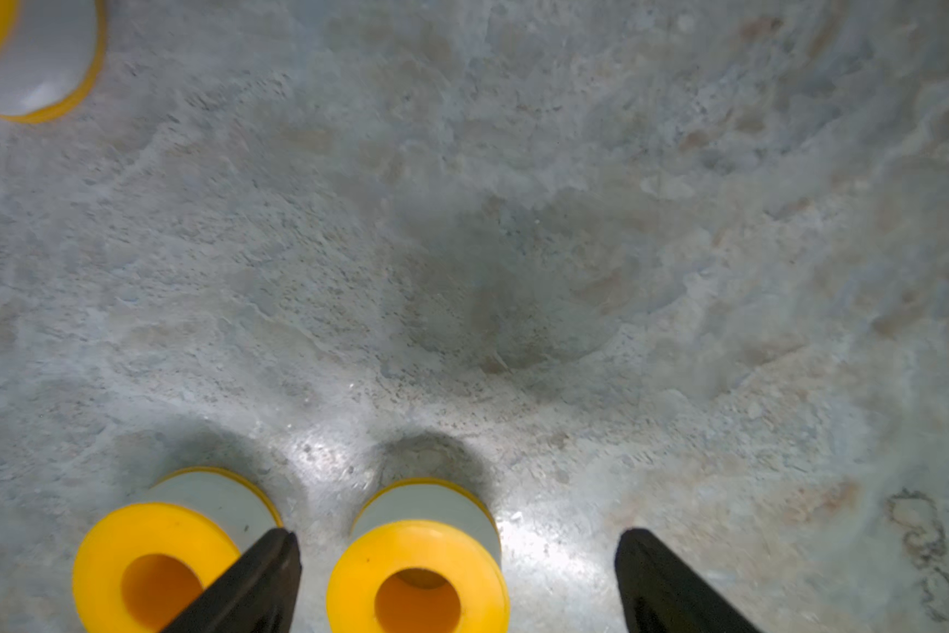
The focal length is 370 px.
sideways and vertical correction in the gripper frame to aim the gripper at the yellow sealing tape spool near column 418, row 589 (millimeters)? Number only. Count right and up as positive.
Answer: (-14, -51)
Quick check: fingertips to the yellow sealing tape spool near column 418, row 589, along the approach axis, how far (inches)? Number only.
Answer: 0.7
